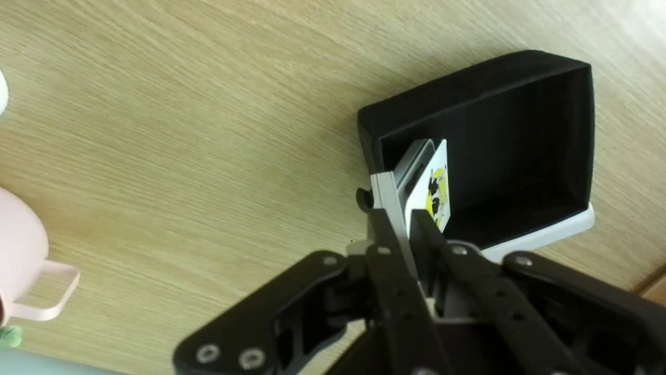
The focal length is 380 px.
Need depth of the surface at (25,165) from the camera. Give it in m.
Seen from the camera, the surface at (25,165) lies at a depth of 0.317 m.

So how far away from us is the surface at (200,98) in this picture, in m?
The surface at (200,98) appears at a camera distance of 0.311 m.

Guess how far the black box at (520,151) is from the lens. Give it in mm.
From where the picture was taken, the black box at (520,151) is about 369 mm away.

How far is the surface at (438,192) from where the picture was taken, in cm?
The surface at (438,192) is at a depth of 32.3 cm.

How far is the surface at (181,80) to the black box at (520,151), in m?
The distance of the surface at (181,80) from the black box at (520,151) is about 0.312 m.

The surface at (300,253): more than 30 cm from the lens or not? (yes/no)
yes

